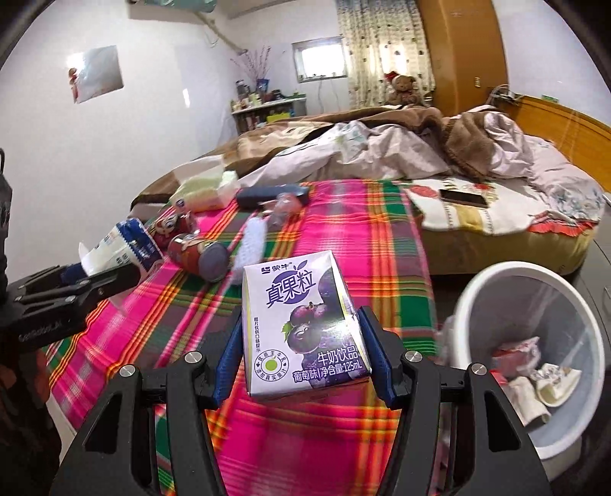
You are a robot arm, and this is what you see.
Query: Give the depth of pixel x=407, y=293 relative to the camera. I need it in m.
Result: That's 0.223 m.
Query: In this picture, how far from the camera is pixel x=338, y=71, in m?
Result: It's roughly 2.016 m from the lens.
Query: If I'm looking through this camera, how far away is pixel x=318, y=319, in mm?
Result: 98 mm, roughly.
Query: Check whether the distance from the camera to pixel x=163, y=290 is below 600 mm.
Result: Yes
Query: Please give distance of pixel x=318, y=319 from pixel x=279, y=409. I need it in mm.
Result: It comes to 111 mm.
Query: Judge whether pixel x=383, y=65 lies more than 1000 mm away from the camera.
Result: Yes
